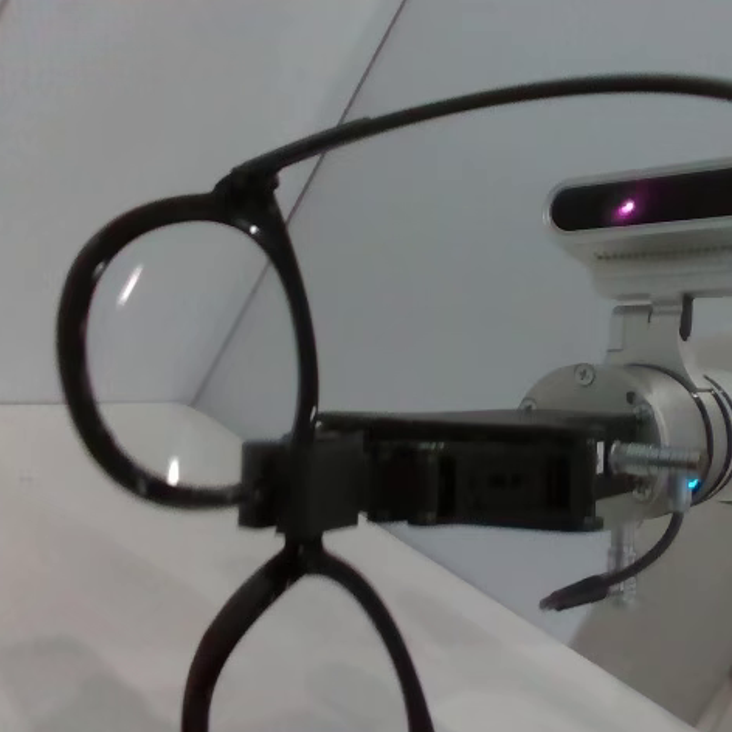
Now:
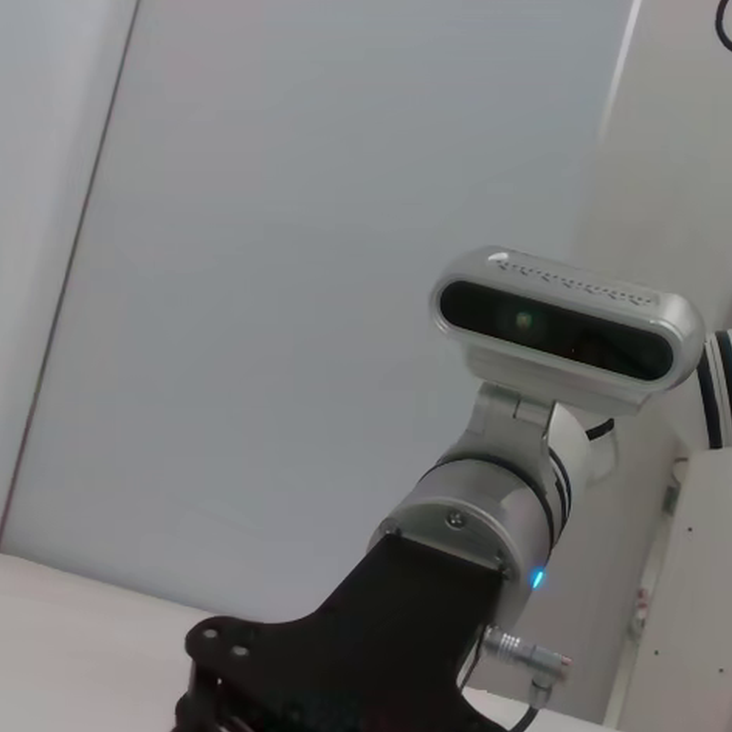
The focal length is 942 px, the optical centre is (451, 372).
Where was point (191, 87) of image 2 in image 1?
[465, 25]
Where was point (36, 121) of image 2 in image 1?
[323, 26]
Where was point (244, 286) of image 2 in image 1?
[465, 223]
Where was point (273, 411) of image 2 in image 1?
[461, 348]
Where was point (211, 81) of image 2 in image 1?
[485, 23]
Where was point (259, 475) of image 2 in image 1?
[433, 404]
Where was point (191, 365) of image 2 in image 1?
[397, 286]
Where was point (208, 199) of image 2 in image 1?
[453, 134]
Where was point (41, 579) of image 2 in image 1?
[220, 444]
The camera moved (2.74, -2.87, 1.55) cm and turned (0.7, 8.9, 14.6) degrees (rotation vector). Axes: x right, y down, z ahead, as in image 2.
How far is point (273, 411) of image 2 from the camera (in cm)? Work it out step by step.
In image 1: (461, 348)
Lens distortion: small
Corrected for the turn = (461, 348) rotated by (-0.7, -8.9, -14.6) degrees = (310, 376)
Parallax in x = 310 - 273 = 37 px
Pixels from centre = 310 - 451 = -141 px
Depth = (focal length * move right - pixels from centre * move ahead) / parallax = (942 * 2.74 - (-141) * 1.55) / 37 = (2581.08 - (-218.55)) / 37 = 2799.63 / 37 = 75.7 cm
